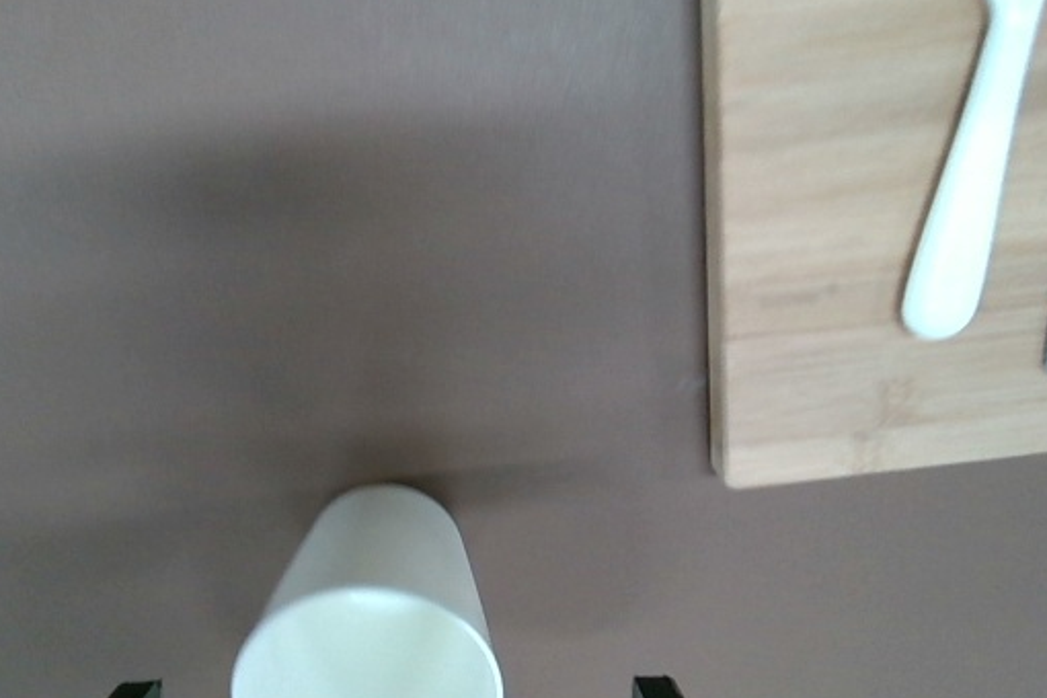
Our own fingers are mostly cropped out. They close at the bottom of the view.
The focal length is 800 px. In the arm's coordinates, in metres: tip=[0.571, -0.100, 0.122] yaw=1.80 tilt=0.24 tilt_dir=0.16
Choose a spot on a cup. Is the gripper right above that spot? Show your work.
Cup: at (366, 680)
Spot straight below the gripper: (420, 449)
Error right in the picture ≈ -0.018 m
Error up in the picture ≈ -0.064 m
Picture right, in the arm's axes = (cos(yaw), sin(yaw)) = (cos(1.80), sin(1.80)) = (-0.227, 0.974)
Picture up, in the arm's axes = (-sin(yaw), cos(yaw)) = (-0.974, -0.227)
Move = error right × picture right + error up × picture up = -0.018 × (-0.227, 0.974) + (-0.064) × (-0.974, -0.227) = (0.066, -0.003) m
Goal = tip + move = (0.571, -0.100) + (0.066, -0.003) = (0.637, -0.103) m
Length of the move = √(0.066² + (-0.003)²) = 0.066 m
Lined up (within 0.02 m)? 0.066 ≥ 0.02, so no
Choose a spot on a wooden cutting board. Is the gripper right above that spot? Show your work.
Wooden cutting board: at (840, 13)
Spot straight below the gripper: (420, 449)
Error right in the picture ≈ 0.121 m
Error up in the picture ≈ 0.137 m
Picture right, in the arm's axes = (cos(yaw), sin(yaw)) = (cos(1.80), sin(1.80)) = (-0.227, 0.974)
Picture up, in the arm's axes = (-sin(yaw), cos(yaw)) = (-0.974, -0.227)
Move = error right × picture right + error up × picture up = 0.121 × (-0.227, 0.974) + 0.137 × (-0.974, -0.227) = (-0.161, 0.087) m
Goal = tip + move = (0.571, -0.100) + (-0.161, 0.087) = (0.410, -0.013) m
Length of the move = √((-0.161)² + 0.087²) = 0.183 m
Lined up (within 0.02 m)? 0.183 ≥ 0.02, so no
